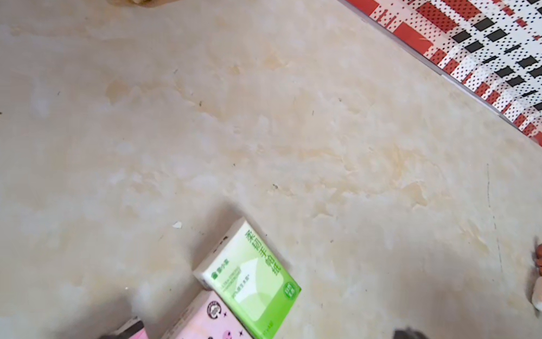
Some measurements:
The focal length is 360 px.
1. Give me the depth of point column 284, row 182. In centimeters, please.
That's 35.4 cm.
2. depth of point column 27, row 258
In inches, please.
Approximately 9.1 in.
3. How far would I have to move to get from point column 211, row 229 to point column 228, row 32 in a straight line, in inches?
About 7.3 in.
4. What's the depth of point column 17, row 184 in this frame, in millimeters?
Depth: 237 mm.
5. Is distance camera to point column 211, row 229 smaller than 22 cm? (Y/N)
N
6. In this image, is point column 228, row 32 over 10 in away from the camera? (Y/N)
Y
